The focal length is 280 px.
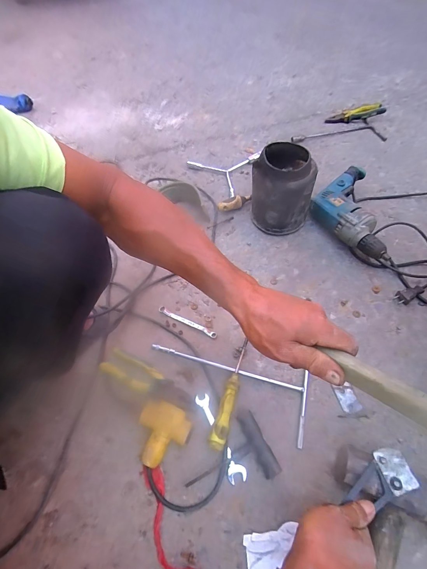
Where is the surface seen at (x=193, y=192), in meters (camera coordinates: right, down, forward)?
(-0.055, -0.258, 0.776)

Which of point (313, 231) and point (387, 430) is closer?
point (387, 430)

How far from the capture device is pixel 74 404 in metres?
0.499

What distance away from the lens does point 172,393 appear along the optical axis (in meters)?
0.501

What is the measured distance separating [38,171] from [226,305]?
0.223 meters

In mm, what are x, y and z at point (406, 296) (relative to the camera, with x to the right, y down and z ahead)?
(389, 25, 560)

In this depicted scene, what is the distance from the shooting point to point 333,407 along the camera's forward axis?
0.469 meters

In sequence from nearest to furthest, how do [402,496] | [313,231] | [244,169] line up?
1. [402,496]
2. [313,231]
3. [244,169]

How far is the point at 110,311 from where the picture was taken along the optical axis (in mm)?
602

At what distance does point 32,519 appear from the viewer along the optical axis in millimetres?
411

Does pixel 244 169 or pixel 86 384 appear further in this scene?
pixel 244 169

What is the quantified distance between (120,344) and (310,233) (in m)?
0.521

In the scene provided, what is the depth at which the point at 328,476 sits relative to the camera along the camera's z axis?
40.9 centimetres

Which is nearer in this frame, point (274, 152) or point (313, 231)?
point (274, 152)

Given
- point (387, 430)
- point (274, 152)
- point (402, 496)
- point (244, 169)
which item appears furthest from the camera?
point (244, 169)

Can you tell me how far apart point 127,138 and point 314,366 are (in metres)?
1.221

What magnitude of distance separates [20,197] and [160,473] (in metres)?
0.419

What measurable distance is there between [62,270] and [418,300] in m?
0.641

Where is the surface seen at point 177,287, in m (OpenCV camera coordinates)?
(-0.082, 0.008, 0.633)

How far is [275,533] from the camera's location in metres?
0.382

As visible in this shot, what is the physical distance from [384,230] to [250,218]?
326 mm

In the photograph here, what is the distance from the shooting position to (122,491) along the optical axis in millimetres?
422

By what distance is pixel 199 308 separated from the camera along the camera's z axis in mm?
603
